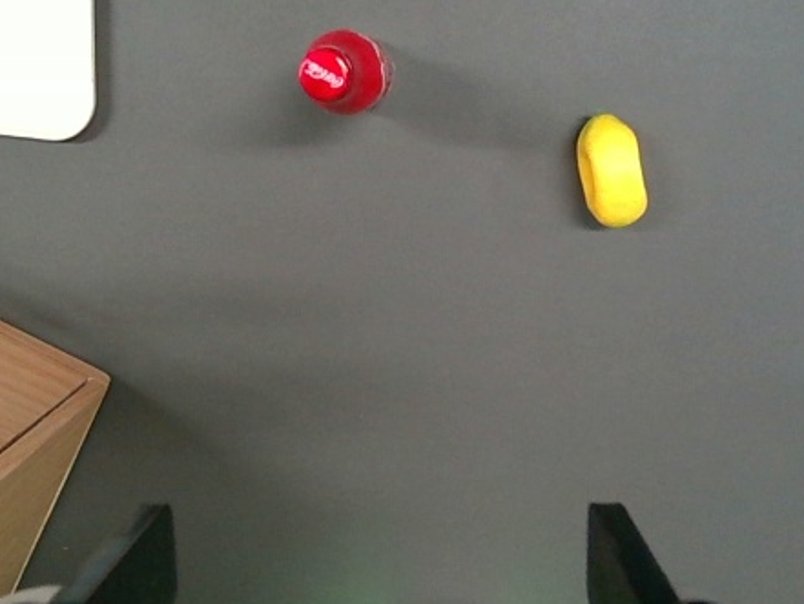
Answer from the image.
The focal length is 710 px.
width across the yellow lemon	44 millimeters
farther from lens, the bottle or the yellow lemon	the yellow lemon
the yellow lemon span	82 millimeters
